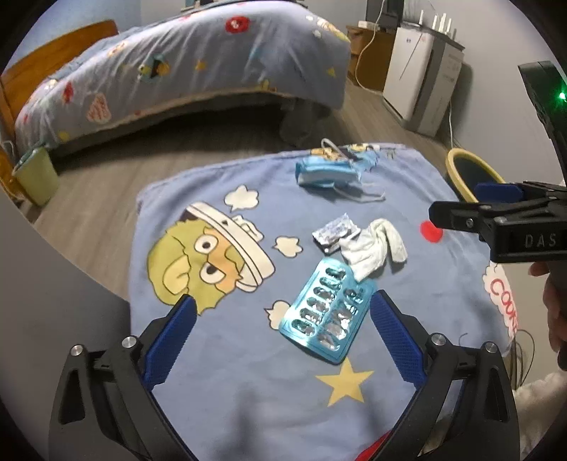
**Question:** At which pixel can you see a blue cartoon blanket, and how far away, in metres?
**Answer:** (x=226, y=354), 0.177m

**Question:** Where in the image do you see a blue face mask, and how far from the camera (in metres)?
**Answer:** (x=325, y=173), 0.279m

**Question:** So how much further back is pixel (x=211, y=100) than pixel (x=214, y=294), then (metres)?
**Answer:** 0.417m.

**Question:** What's the depth to pixel (x=349, y=249) (metres)?
**Answer:** 0.242m.

**Question:** Find the depth of the yellow-rimmed bin. Use metres.
**Answer:** 0.377m.

